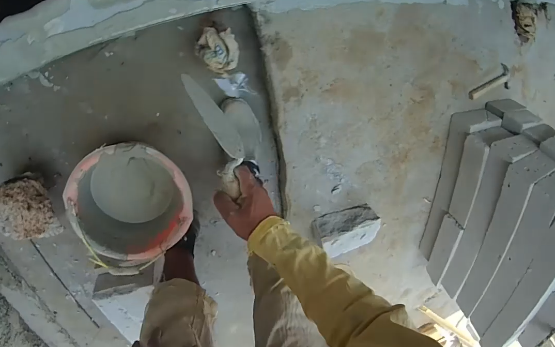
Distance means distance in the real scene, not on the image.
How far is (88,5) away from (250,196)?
1.280 ft

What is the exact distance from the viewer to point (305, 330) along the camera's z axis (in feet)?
1.68

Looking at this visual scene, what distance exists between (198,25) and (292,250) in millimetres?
546

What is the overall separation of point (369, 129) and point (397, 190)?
28.4 cm

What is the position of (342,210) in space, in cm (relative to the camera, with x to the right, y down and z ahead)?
(21.3, 11.7, 100.3)

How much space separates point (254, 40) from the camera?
73.0 centimetres

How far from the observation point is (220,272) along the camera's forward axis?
3.403 feet

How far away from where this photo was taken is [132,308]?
764 mm

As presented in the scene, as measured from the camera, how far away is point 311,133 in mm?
829

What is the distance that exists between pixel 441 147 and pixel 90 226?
1.10m

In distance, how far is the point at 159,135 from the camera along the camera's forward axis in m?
0.78

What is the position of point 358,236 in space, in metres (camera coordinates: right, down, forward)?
(0.253, 0.189, 0.943)

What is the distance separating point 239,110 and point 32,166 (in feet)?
1.96

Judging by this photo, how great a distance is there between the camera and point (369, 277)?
1.23 meters

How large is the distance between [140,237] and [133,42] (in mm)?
479

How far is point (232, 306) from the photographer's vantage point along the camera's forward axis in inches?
44.97

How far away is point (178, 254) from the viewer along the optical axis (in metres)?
0.76

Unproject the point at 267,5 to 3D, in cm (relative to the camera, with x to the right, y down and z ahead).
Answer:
(-0.6, -36.8, 63.5)
